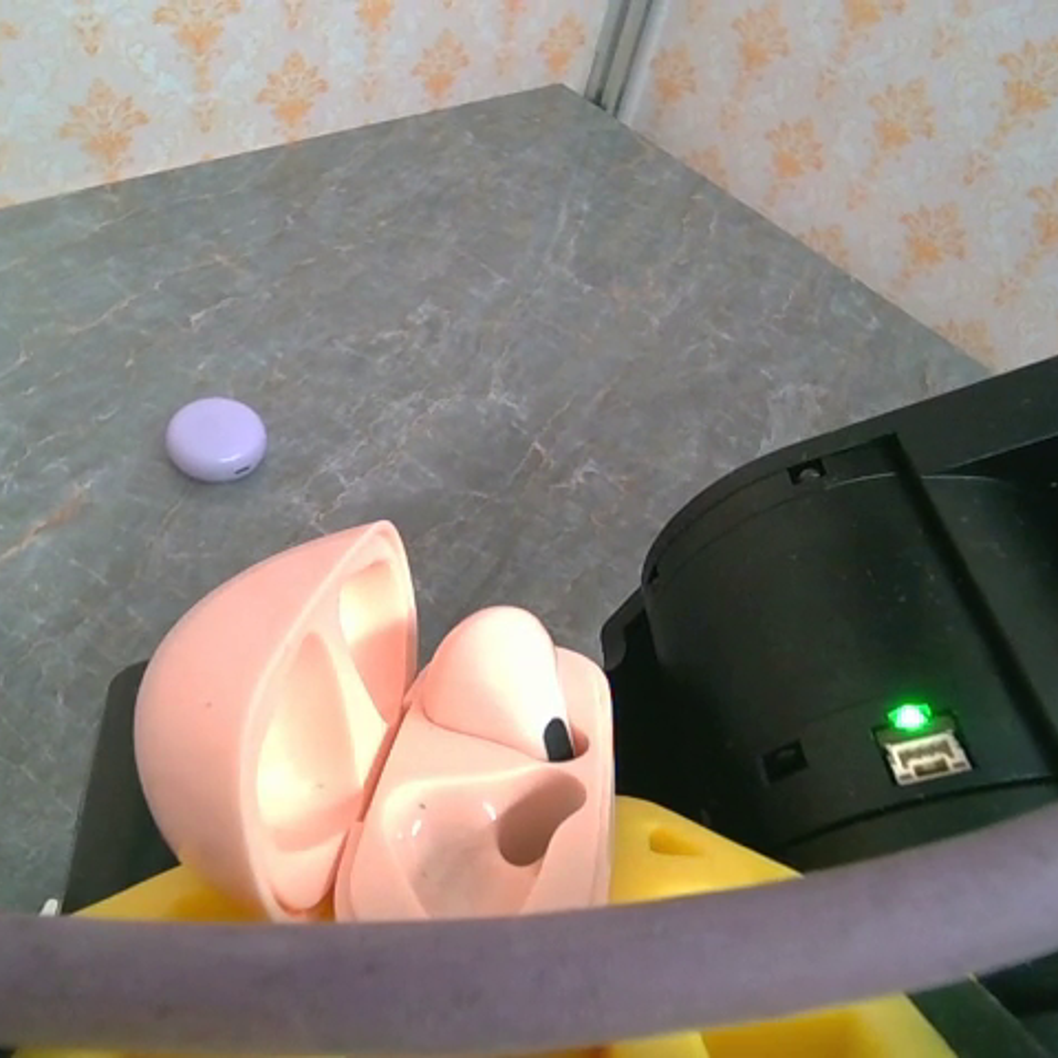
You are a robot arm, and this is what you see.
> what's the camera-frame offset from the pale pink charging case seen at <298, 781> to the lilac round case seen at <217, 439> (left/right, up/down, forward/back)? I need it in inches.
4 inches left, 3 inches up, 14 inches forward
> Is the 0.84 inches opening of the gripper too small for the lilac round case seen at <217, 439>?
yes
